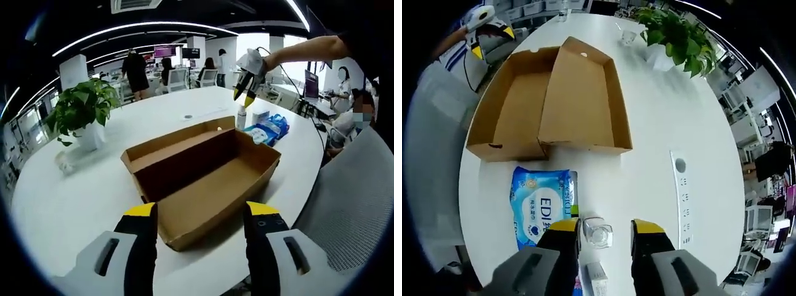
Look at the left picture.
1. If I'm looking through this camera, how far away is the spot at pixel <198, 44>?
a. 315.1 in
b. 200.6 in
b
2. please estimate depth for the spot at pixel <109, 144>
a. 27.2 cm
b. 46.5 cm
b
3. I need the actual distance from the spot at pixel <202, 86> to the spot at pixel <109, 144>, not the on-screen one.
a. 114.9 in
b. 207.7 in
a
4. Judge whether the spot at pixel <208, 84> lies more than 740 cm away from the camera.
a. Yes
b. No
b
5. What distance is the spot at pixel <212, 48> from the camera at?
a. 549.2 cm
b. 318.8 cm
a
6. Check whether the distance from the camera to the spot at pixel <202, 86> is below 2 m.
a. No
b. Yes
a
